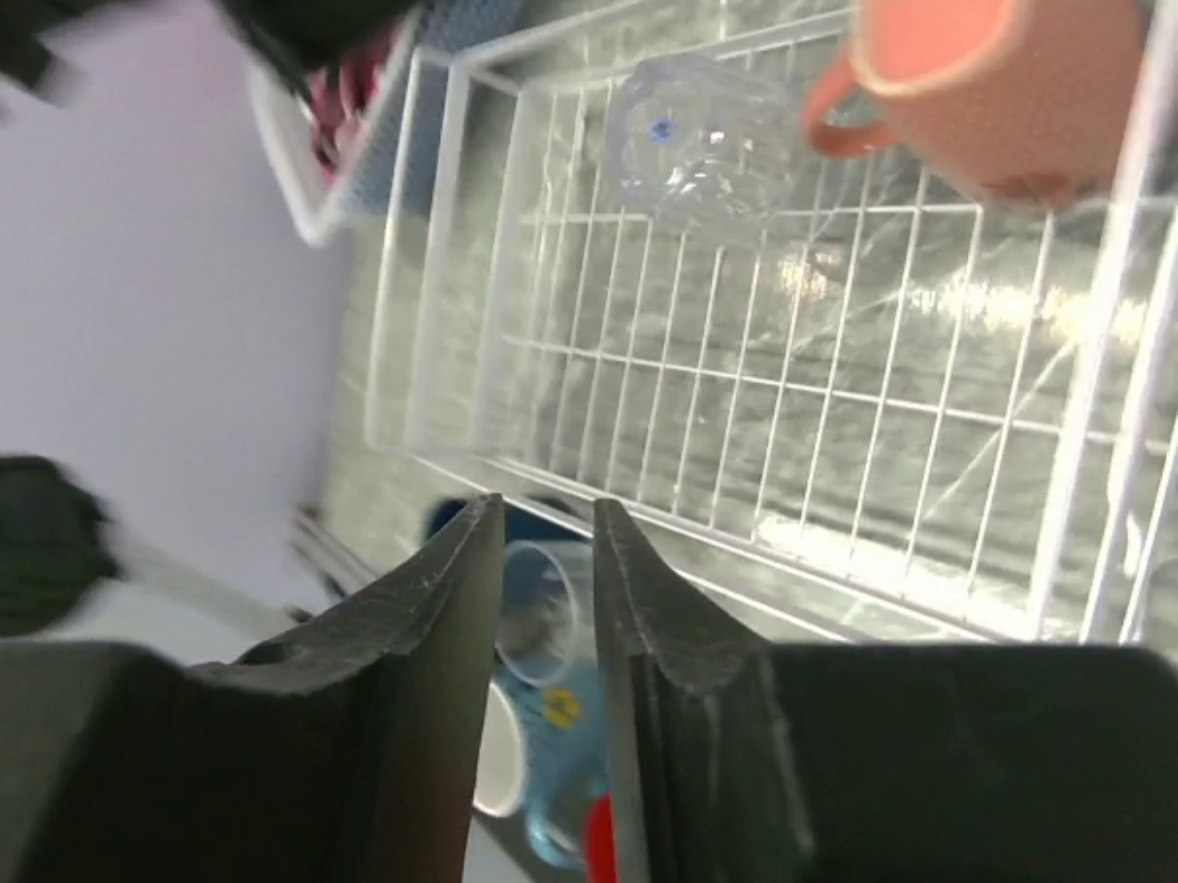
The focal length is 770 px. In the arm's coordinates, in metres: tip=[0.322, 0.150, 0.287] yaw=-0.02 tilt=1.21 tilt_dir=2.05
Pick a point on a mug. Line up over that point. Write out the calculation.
Mug: at (994, 63)
Where the gripper would land: (1082, 499)
Gap right in the image ≈ 0.035 m (as if seen from straight overhead; perspective puts the point's pixel left of the landing spot)
Gap up in the image ≈ 0.124 m
Image right, in the arm's axes = (cos(yaw), sin(yaw)) = (cos(-0.02), sin(-0.02)) = (1.000, -0.020)
Image up, in the arm's axes = (-sin(yaw), cos(yaw)) = (0.020, 1.000)
Move = gap right × image right + gap up × image up = 0.035 × (1.000, -0.020) + 0.124 × (0.020, 1.000) = (0.037, 0.123) m
Goal = tip + move = (0.322, 0.150) + (0.037, 0.123) = (0.359, 0.273) m
Distance to move = √(0.037² + 0.123²) = 0.128 m
Lined up before moving (within 0.02 m)? 0.128 ≥ 0.02, so no
